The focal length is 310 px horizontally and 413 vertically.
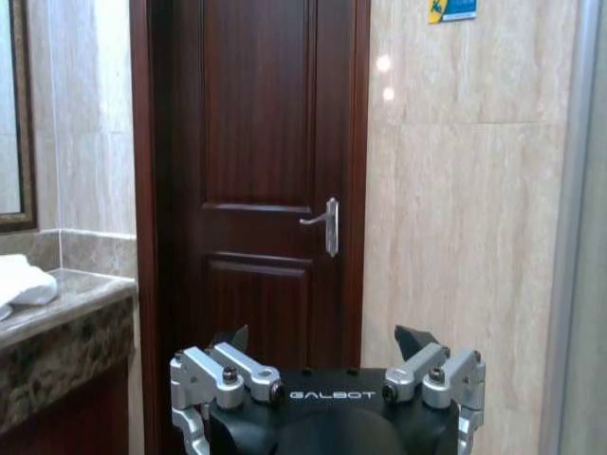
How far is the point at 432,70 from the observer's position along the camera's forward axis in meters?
0.87

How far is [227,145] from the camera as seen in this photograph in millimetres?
1147

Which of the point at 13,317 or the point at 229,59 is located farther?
the point at 229,59

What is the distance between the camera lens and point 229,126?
114.0cm

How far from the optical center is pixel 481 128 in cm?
85.4

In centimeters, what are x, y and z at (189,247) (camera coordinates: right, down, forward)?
(-46.6, 5.0, 121.5)

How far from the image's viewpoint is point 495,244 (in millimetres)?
864

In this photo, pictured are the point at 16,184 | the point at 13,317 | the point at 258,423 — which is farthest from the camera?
the point at 16,184

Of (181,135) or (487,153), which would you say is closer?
(487,153)

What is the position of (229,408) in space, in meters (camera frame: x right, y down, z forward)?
(-0.032, 0.055, 0.128)

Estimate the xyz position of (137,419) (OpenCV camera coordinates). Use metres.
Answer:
(-0.681, 0.568, 1.230)

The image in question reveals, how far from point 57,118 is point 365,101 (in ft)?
3.90

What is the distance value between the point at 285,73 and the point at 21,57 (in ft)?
3.01

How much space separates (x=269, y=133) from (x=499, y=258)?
2.568 ft

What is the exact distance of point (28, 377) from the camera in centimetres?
82.5

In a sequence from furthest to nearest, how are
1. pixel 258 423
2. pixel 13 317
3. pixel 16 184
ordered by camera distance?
pixel 16 184 → pixel 13 317 → pixel 258 423

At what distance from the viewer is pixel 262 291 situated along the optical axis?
116.0cm

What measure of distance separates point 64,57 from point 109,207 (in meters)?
0.47

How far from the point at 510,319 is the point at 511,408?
19.3 cm

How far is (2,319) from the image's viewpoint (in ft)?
2.57

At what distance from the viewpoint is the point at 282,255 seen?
3.700ft

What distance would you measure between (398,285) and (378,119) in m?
0.38
